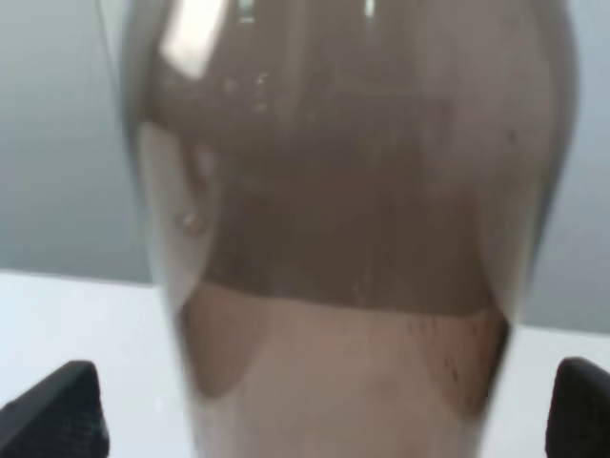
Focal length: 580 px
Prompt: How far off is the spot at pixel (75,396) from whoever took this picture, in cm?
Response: About 10.6cm.

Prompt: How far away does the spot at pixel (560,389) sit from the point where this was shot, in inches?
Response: Roughly 4.4in from the viewpoint.

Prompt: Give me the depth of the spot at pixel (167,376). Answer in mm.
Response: Somewhere near 296mm.

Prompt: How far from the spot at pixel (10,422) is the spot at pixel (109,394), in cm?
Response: ~20.2cm

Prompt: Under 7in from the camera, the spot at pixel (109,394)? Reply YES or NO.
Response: NO.

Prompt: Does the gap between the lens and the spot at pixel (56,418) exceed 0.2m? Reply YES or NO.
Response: NO.

